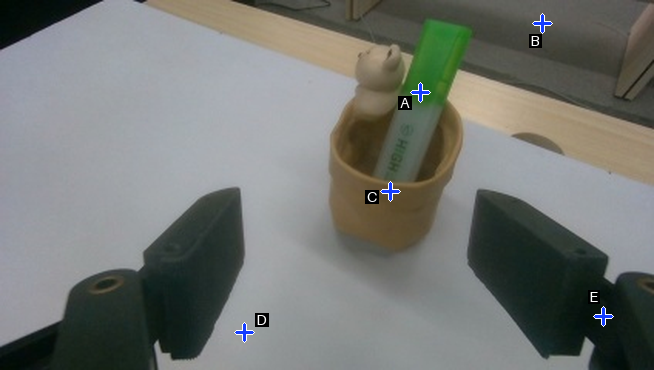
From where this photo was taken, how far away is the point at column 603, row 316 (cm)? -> 6.4
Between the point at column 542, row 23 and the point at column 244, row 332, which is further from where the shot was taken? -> point at column 542, row 23
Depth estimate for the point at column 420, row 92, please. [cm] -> 17.6
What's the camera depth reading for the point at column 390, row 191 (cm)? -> 15.7
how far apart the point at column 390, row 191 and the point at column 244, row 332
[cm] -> 11.9
